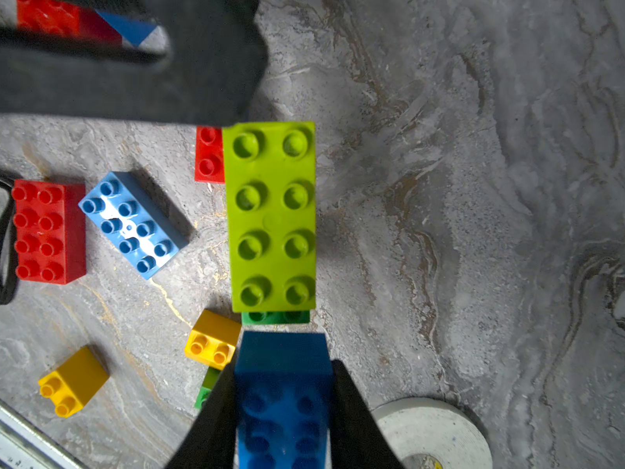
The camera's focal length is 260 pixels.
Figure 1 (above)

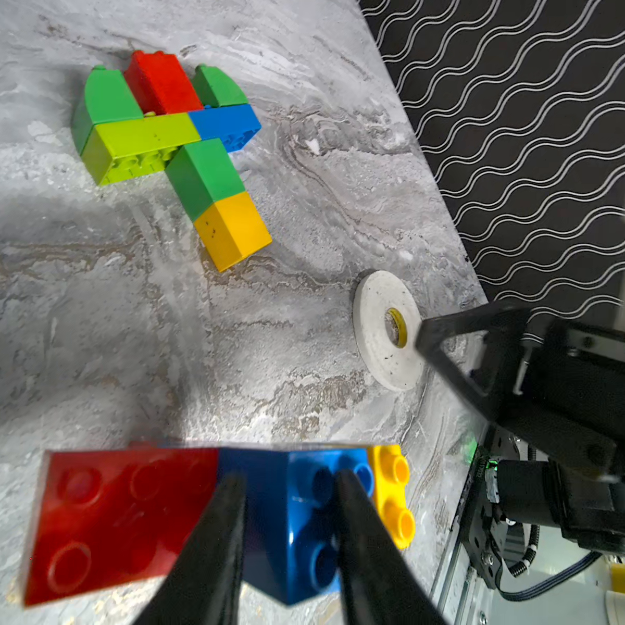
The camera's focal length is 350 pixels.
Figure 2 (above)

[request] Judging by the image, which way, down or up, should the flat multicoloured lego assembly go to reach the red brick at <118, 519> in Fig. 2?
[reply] down
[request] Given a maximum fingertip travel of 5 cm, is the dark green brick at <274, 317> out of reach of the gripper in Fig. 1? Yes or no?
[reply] No.
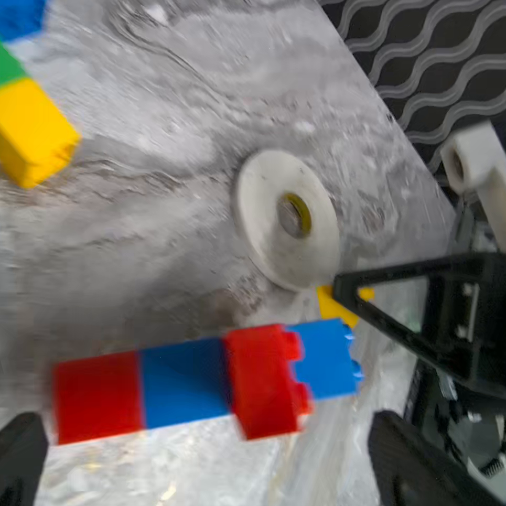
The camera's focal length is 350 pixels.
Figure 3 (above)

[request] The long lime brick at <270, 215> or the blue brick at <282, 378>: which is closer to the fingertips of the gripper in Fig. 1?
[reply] blue brick
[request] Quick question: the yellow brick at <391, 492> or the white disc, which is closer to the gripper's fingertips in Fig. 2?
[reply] yellow brick
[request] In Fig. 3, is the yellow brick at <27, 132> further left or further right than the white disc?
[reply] left
